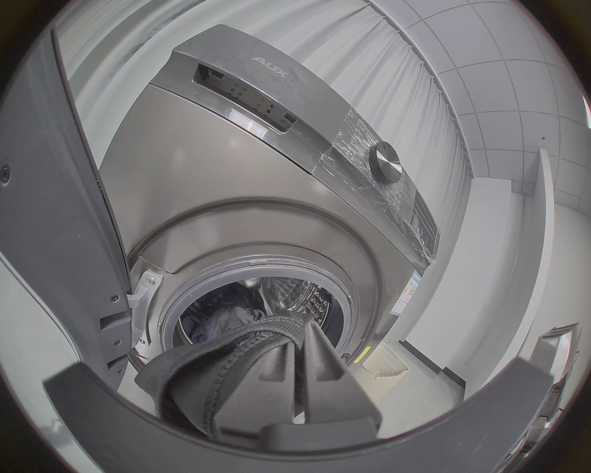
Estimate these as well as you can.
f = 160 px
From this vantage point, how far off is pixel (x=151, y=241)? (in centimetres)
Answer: ~13.5 cm
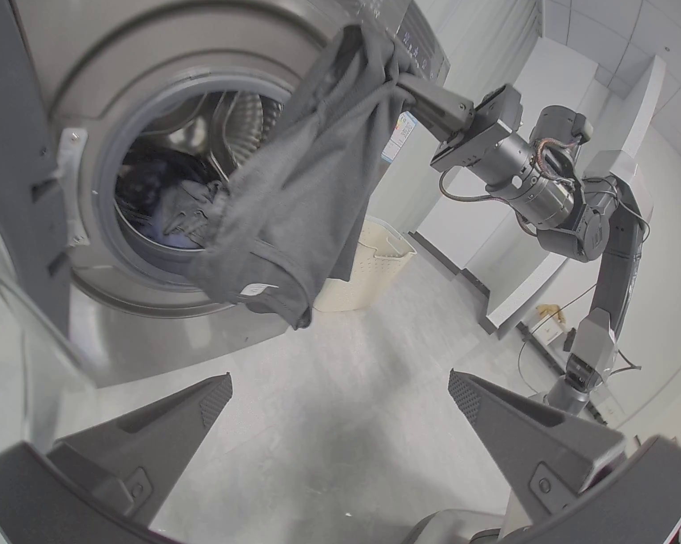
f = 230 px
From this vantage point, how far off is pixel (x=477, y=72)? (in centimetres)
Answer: ~118.2 cm
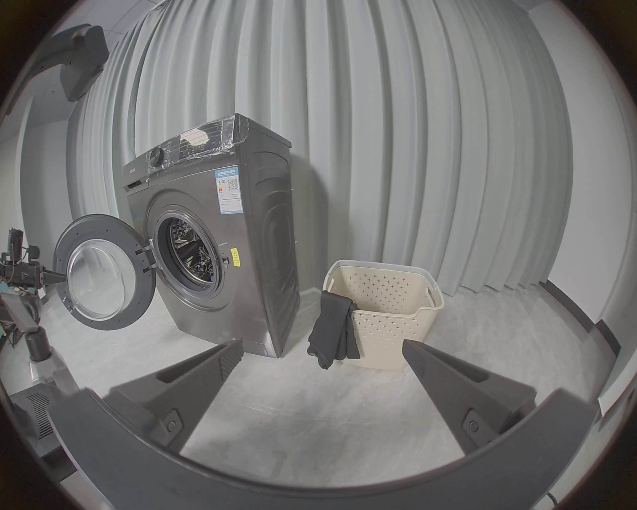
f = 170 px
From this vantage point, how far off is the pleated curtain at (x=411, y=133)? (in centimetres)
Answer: ~66.4 cm
